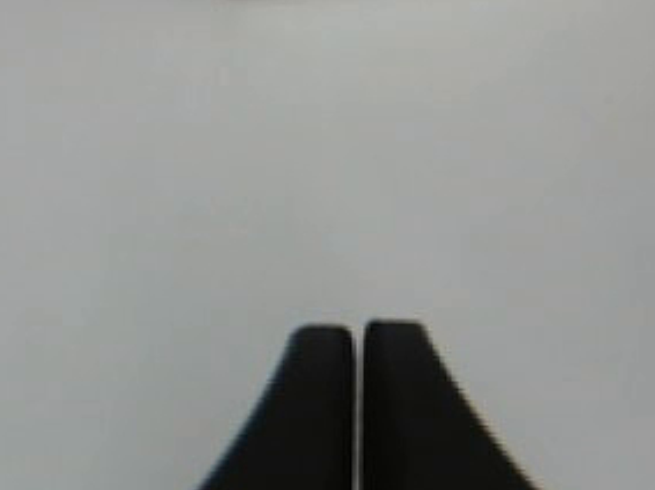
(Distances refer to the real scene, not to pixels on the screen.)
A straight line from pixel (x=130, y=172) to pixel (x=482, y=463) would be 0.378 meters long.
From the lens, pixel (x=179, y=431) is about 0.391 meters away.
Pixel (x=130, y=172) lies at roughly 0.455 meters from the camera.
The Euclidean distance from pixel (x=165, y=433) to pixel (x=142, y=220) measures 0.089 meters.
